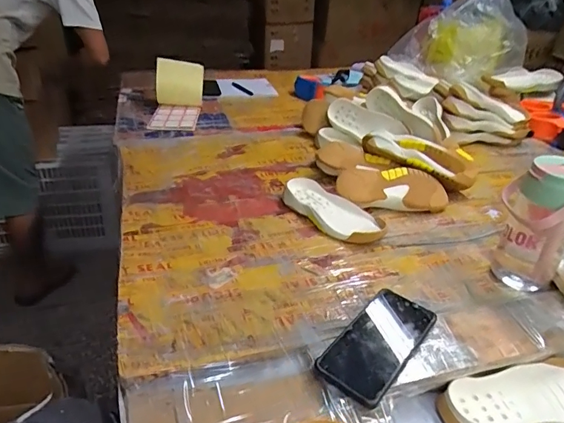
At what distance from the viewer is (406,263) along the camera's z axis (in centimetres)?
69.3

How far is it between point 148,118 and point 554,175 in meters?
0.962

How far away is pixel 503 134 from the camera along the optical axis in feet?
3.727

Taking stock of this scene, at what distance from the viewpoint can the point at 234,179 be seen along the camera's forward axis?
2.962 feet

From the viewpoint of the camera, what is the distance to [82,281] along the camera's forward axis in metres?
1.620

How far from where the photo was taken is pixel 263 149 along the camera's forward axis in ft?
3.428

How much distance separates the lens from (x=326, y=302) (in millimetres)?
608

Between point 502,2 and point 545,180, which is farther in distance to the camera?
point 502,2

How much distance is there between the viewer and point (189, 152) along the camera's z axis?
101.1 centimetres

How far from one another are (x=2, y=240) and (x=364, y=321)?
5.637 ft

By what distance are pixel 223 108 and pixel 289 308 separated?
86.4 cm

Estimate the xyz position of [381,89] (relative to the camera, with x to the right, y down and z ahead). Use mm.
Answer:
(237, -288, 1055)

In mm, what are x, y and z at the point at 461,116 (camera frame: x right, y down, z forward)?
(435, -231, 1082)

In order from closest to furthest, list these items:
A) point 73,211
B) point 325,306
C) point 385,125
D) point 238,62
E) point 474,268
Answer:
point 325,306
point 474,268
point 385,125
point 73,211
point 238,62

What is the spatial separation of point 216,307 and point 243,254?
0.396ft

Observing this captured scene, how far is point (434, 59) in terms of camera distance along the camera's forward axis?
1.542 metres

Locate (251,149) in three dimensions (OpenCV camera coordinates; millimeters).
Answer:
(-72, -147, 1040)

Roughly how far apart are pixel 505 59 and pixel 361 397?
1385 mm

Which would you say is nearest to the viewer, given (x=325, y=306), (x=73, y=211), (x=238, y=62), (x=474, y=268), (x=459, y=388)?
(x=459, y=388)

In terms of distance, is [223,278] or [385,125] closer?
[223,278]

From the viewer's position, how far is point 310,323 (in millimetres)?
567

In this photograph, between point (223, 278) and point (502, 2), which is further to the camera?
point (502, 2)

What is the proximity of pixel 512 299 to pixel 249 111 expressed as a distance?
0.878 metres
